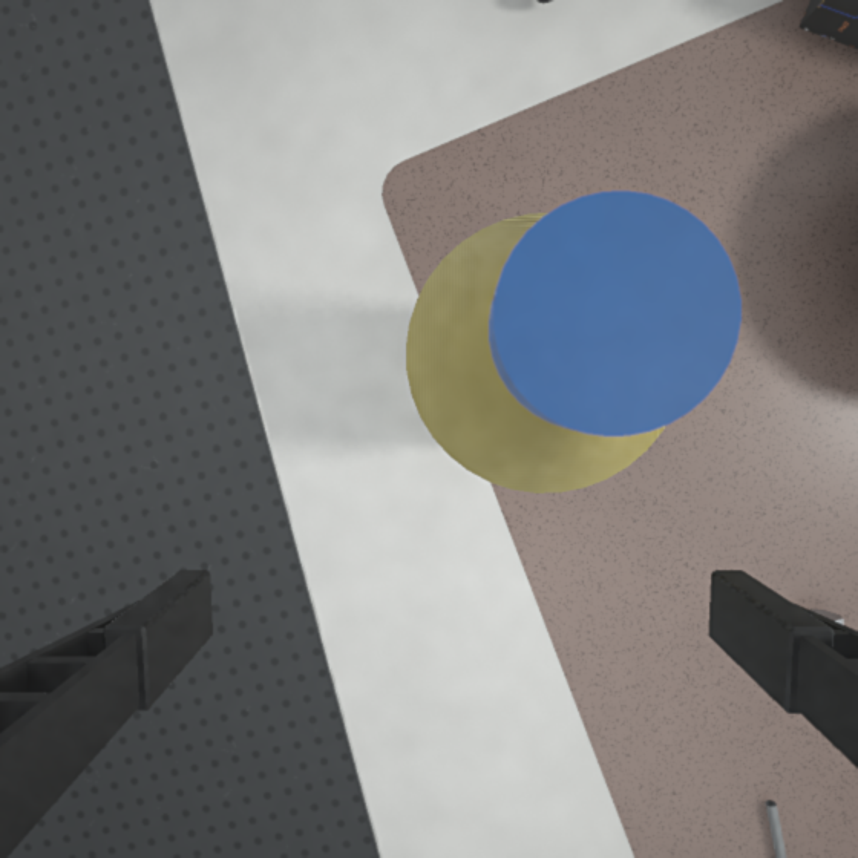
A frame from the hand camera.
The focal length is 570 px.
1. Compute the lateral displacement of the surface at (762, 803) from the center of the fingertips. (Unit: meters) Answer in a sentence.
For the fingers to line up with the surface at (762, 803), the hand should shift 0.151m to the right.
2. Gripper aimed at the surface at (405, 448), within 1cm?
no
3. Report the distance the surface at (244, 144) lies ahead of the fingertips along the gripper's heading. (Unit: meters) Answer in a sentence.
Moving straight along its axis, the tool tip reaches the level of the surface at (244, 144) after 0.167m.
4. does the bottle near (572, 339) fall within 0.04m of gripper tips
no
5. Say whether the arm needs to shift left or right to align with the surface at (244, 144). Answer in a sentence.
In this image, the surface at (244, 144) sits on the gripper's left.
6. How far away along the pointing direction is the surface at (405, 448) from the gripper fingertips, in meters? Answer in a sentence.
Along where the gripper points, the separation between its tips and the surface at (405, 448) is 0.156m.
